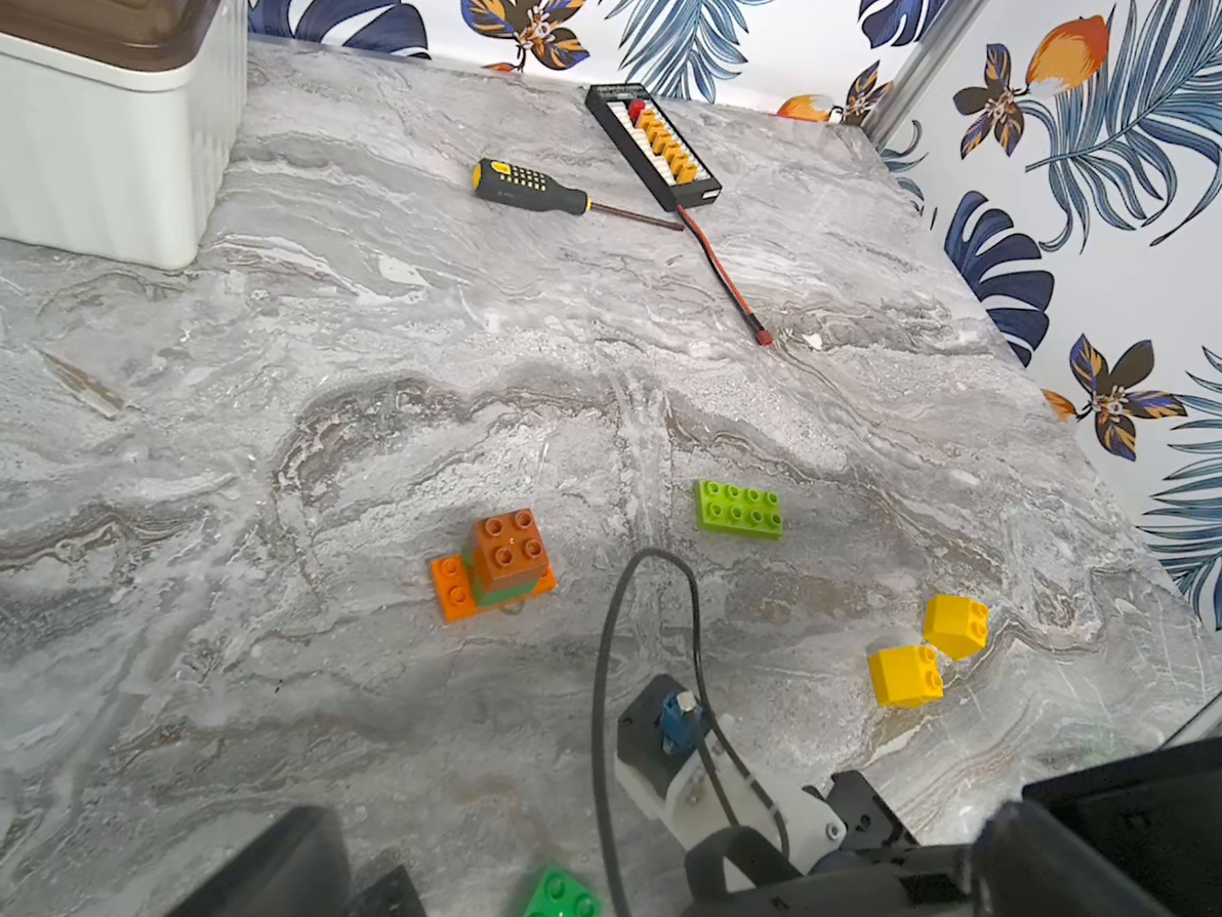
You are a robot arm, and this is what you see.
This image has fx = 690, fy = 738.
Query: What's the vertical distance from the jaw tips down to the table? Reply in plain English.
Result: The tips are 270 mm up.
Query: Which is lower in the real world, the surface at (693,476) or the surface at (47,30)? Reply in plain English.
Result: The surface at (693,476) is lower.
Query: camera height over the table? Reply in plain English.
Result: The camera is at 368 mm.
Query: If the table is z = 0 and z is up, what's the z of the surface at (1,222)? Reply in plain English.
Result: Its height is 16 mm.
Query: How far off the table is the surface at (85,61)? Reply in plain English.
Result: Its height is 129 mm.
